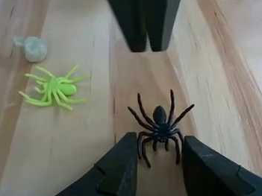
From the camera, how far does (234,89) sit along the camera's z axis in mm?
137

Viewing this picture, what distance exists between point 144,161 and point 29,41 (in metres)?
0.093

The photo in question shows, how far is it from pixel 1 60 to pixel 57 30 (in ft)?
0.133

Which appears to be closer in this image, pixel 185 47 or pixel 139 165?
pixel 139 165

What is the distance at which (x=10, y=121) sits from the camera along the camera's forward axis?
11.5 centimetres

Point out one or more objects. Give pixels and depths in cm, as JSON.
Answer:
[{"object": "yellow-green spider", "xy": [53, 91], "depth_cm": 12.6}]

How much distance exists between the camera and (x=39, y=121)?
0.117m

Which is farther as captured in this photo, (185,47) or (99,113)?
(185,47)

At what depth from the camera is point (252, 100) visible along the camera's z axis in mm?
133

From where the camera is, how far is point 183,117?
123mm

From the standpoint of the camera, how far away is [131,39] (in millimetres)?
91

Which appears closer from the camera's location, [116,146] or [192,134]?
[116,146]

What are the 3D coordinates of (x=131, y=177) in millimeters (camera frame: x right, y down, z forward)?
(0, 26, 79)

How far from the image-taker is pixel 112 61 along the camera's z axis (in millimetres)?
146

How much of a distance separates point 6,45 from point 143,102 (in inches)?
3.56

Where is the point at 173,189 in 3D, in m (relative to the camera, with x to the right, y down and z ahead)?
(0.018, 0.038, 0.099)

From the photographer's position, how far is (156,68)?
144mm

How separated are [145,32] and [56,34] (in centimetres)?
8.9
